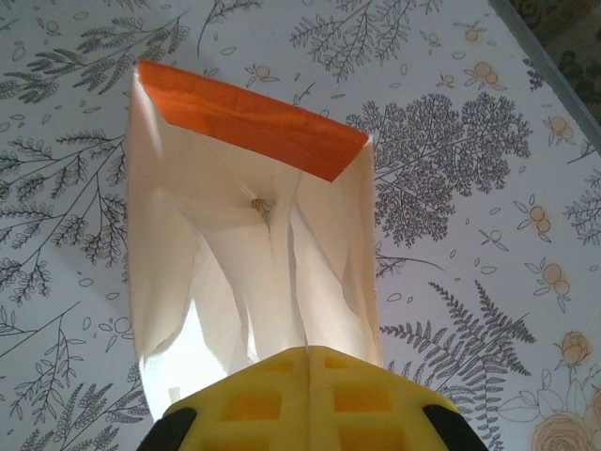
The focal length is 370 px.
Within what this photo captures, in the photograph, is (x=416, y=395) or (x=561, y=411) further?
(x=561, y=411)

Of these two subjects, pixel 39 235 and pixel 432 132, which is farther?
pixel 432 132

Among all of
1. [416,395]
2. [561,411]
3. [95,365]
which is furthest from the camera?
[561,411]

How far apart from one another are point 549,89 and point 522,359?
171mm

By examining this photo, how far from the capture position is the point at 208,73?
0.693 ft

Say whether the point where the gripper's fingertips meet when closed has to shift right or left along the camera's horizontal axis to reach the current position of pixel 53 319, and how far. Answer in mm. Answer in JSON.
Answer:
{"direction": "left", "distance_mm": 129}

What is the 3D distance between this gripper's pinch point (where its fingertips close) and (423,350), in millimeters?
134

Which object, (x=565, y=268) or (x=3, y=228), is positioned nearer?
(x=3, y=228)

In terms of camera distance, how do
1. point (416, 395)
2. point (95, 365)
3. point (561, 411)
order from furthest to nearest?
point (561, 411)
point (95, 365)
point (416, 395)

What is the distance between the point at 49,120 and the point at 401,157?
0.199m

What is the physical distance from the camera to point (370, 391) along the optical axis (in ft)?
0.233

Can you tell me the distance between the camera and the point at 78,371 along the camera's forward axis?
0.600 feet

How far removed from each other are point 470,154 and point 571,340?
12.5 centimetres

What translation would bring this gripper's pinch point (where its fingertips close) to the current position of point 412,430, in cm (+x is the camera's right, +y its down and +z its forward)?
(1.6, -0.3, -3.6)

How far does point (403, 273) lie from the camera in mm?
209

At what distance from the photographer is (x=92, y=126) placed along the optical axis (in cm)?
20.0

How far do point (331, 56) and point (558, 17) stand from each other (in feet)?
0.618

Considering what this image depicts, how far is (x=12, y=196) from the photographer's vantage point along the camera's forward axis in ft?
0.624

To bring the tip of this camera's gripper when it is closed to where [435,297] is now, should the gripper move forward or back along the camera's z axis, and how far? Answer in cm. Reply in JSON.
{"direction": "forward", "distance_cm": 11.6}

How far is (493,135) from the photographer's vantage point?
8.93 inches

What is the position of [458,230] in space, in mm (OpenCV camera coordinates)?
(92, 3, 216)

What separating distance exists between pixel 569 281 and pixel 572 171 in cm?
6.9

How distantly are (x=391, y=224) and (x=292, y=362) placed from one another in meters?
0.145

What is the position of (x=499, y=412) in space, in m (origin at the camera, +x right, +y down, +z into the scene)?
(0.110, 0.105, 0.204)

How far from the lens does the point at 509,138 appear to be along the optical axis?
0.747ft

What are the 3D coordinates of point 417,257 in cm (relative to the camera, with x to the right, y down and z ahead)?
(6.6, 1.9, 21.1)

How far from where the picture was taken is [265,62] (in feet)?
0.710
